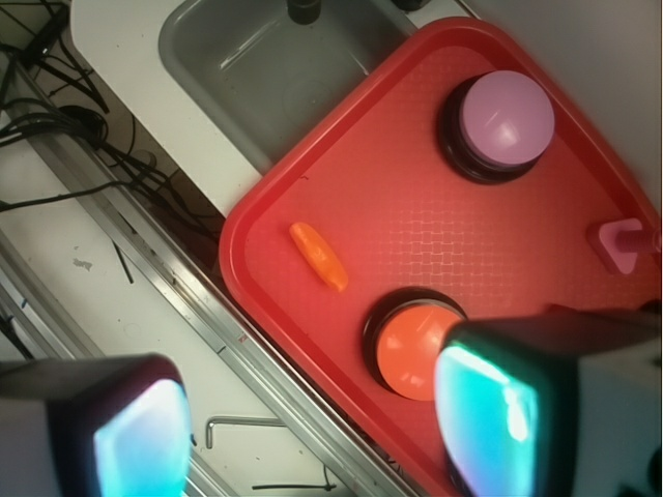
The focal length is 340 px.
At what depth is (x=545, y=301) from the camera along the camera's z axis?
0.261 m

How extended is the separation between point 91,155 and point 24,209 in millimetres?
92

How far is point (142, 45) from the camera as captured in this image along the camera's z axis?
0.264 metres

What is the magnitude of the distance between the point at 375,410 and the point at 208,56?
0.321 meters

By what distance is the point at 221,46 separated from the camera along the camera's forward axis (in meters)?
0.277

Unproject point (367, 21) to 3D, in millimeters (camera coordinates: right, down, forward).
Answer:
(43, -190, 270)

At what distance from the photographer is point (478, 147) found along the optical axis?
231 millimetres

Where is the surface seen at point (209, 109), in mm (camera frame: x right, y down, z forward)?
(-86, -118, 276)

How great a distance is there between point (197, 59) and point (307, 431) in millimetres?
313

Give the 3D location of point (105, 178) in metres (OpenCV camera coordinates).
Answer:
(-0.162, -0.058, 0.256)

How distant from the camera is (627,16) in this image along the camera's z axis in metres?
0.174

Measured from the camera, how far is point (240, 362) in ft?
0.836

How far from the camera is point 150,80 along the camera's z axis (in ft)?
0.877

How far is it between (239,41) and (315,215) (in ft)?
0.532

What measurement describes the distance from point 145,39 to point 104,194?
0.432ft

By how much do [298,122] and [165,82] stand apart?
0.371 feet

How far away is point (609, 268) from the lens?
25.6 centimetres

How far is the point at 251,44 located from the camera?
281mm
